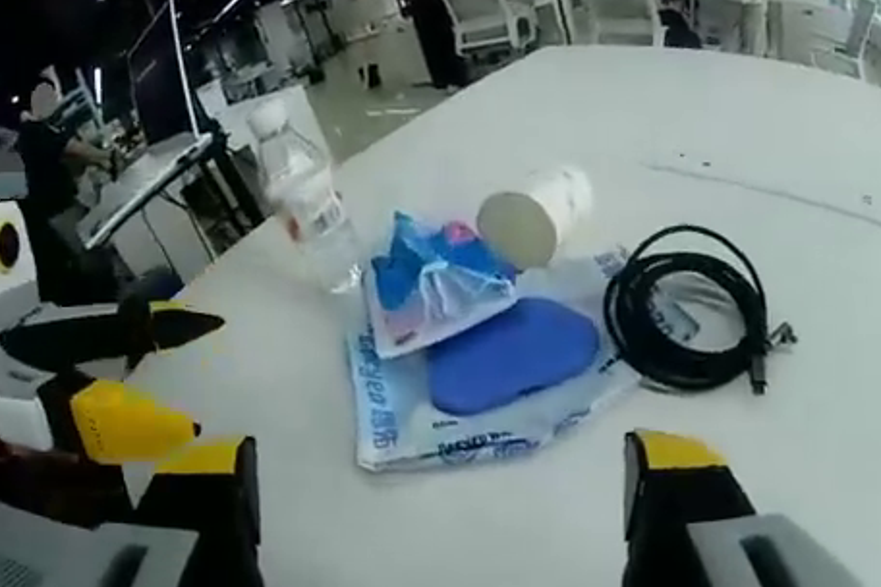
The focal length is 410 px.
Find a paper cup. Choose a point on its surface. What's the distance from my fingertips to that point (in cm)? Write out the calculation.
Where the fingertips would meet: at (473, 435), depth ≈ 12.8 cm
Paper cup: at (530, 223), depth ≈ 28.2 cm
Forward = object depth - fingertip depth = 28.2 - 12.8 = 15.4 cm
Right of the fingertips ≈ 5.3 cm
Down from the fingertips ≈ -8.7 cm
Total distance = √(forward² + right² + down²) = √(15.4² + 5.3² + (-8.7)²) = 18.5 cm
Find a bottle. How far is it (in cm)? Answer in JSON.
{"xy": [298, 178], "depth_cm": 29.6}
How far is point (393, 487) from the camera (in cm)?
20.6
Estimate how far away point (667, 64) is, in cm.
64.0
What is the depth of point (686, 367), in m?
0.194
